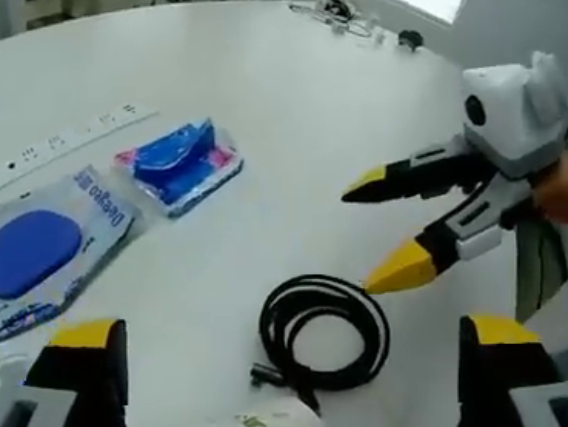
How much distance separates the camera from pixel (185, 31)? Tell me briefly.
Looking through the camera, pixel (185, 31) is about 727 mm away.
Report the depth value at pixel (94, 205). Tell me briefly.
Looking through the camera, pixel (94, 205) is about 280 mm away.
Please tell me the depth of pixel (337, 195) as seen from the camera. Tell me briefly.
The distance from the camera to pixel (337, 195) is 407 mm.
